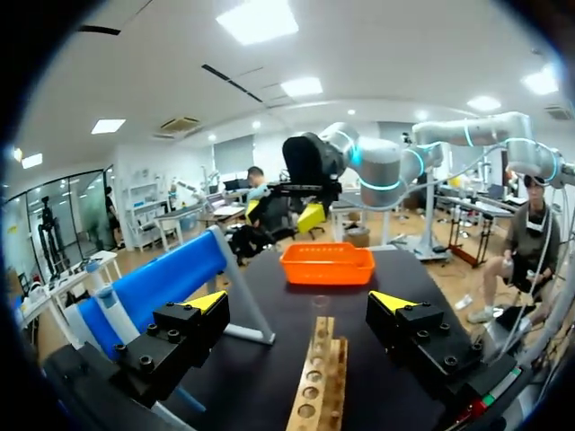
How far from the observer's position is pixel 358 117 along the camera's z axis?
13.816ft

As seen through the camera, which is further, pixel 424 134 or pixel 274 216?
pixel 274 216

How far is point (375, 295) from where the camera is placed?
94 mm

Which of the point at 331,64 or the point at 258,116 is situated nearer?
the point at 331,64

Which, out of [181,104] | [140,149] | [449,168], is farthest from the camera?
[449,168]

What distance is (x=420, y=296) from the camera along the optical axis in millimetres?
443

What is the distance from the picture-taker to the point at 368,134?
15.252ft

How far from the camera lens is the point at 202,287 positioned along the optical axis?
1.934 metres

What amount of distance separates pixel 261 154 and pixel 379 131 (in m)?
3.504

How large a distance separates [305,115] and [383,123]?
2.305m

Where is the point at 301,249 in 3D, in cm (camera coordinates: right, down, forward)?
(1.7, 9.2, 70.8)

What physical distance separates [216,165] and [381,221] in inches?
204.26

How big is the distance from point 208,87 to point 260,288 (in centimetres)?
291.6

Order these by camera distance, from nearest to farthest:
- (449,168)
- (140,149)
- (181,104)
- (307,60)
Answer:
(307,60) → (181,104) → (140,149) → (449,168)

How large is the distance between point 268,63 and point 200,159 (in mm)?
4603

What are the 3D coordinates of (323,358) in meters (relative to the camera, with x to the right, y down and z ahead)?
(0.041, 0.205, 0.237)

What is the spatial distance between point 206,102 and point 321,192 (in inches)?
137.44

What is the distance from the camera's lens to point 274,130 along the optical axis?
5049 millimetres

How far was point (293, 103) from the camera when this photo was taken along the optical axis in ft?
10.921

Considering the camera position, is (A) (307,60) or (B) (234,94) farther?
(B) (234,94)

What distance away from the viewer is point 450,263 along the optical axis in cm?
177.9

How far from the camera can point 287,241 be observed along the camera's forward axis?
10.444ft

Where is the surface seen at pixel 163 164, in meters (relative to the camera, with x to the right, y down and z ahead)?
(-3.543, -1.597, 4.002)
